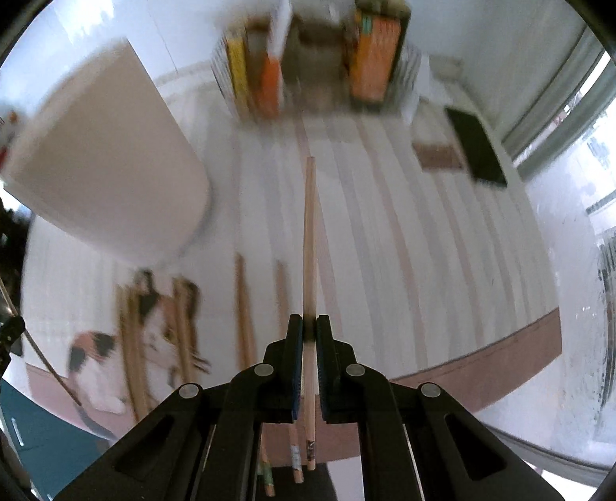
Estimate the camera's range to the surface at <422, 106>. 27.9 cm
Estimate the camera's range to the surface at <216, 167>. 26.5 cm
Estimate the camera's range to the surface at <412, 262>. 22.0 cm
